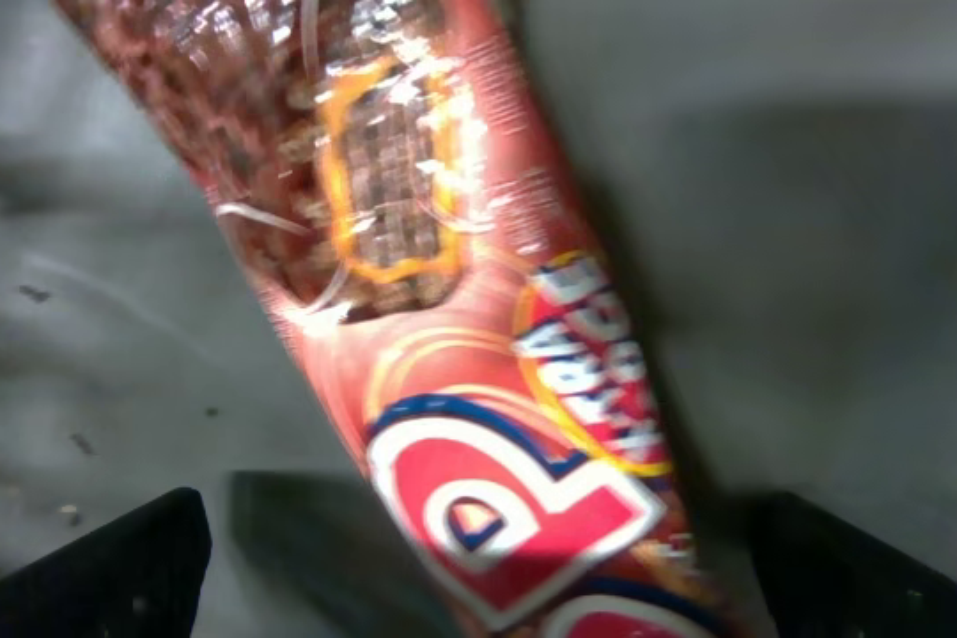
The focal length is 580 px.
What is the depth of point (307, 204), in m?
0.074
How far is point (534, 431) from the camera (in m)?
0.074
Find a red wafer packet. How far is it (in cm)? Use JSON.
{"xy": [344, 116], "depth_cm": 7.1}
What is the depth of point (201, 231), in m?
0.088
